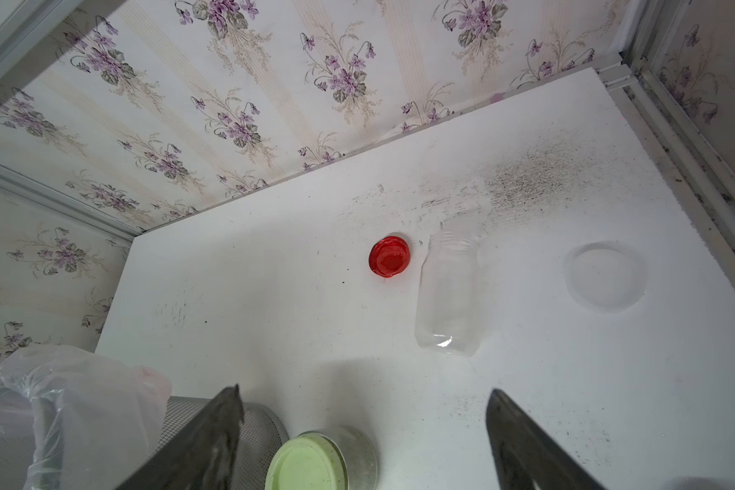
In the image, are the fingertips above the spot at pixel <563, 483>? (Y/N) Y
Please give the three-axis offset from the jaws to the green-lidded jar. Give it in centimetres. Left 4.4 cm / down 21.0 cm / forward 9.1 cm
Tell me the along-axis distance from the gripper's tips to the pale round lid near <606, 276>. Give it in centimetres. Around 21.2 cm
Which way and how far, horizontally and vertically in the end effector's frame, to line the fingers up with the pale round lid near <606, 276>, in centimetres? Right 27.9 cm / down 8.6 cm
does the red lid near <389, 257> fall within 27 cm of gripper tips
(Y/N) N
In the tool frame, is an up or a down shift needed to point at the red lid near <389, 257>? Down
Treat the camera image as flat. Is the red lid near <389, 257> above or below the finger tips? Above
